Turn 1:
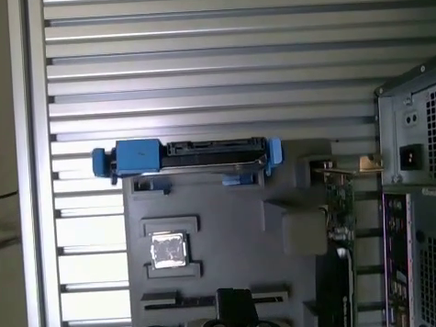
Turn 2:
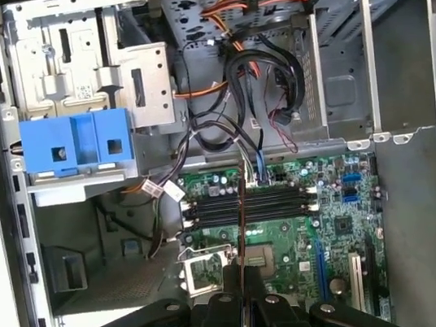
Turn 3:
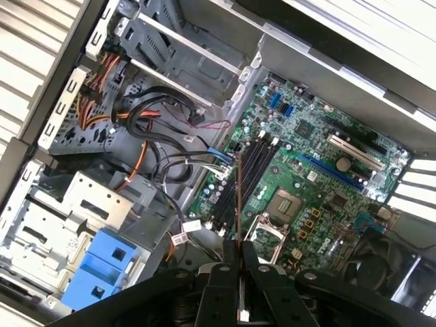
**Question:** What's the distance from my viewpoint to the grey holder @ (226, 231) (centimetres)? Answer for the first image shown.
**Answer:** 36.6

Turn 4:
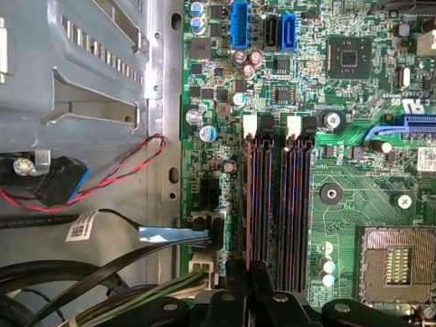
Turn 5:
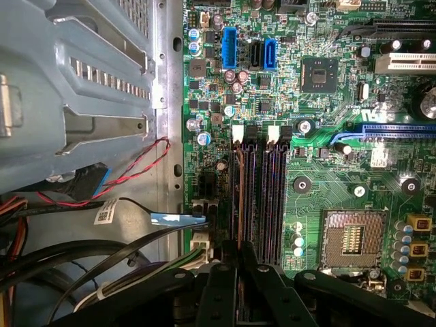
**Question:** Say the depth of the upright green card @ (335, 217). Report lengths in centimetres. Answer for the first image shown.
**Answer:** 31.2

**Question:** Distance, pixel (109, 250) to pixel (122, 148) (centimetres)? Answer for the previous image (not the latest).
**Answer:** 5.8

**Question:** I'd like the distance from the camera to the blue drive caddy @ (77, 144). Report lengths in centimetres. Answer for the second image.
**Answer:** 24.2

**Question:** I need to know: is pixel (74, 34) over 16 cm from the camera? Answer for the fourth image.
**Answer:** No

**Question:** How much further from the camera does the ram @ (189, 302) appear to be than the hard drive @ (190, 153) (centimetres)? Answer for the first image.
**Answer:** 13.4

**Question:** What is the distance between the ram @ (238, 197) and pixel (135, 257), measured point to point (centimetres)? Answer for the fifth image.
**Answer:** 8.2

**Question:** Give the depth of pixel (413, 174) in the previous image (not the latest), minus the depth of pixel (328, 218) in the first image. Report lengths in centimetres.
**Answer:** -13.5

